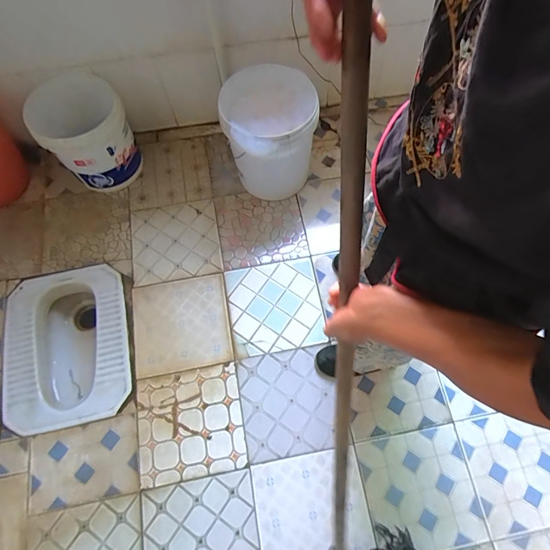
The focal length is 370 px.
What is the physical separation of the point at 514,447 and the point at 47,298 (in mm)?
1474

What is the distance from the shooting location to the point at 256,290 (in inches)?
47.34

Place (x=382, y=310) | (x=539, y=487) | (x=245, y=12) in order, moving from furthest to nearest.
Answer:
(x=245, y=12) > (x=539, y=487) > (x=382, y=310)

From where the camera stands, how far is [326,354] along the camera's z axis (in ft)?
3.547

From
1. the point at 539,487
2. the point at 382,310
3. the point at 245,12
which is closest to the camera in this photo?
the point at 382,310

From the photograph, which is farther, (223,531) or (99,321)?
(99,321)

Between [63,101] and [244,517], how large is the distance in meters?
1.351

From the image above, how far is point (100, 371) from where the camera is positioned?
3.610 ft

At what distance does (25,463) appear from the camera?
1018mm

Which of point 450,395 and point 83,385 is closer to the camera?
point 450,395

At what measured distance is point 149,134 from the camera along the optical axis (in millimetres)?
1375

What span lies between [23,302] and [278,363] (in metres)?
0.801

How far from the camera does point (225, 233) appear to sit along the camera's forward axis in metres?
1.277

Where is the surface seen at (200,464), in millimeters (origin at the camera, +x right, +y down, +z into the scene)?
(-204, 525, 1008)

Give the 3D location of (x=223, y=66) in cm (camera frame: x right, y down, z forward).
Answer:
(-16.5, -68.0, 124.0)

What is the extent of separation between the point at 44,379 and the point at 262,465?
687 mm

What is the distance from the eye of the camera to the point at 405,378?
1083 millimetres

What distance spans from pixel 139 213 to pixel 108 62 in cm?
45.7

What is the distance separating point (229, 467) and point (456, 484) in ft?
2.059

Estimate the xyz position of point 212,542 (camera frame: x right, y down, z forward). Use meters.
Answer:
(-0.161, 0.697, 0.938)

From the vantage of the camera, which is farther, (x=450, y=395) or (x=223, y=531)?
(x=450, y=395)

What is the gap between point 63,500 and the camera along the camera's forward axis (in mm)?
980

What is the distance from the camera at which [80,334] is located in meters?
1.299
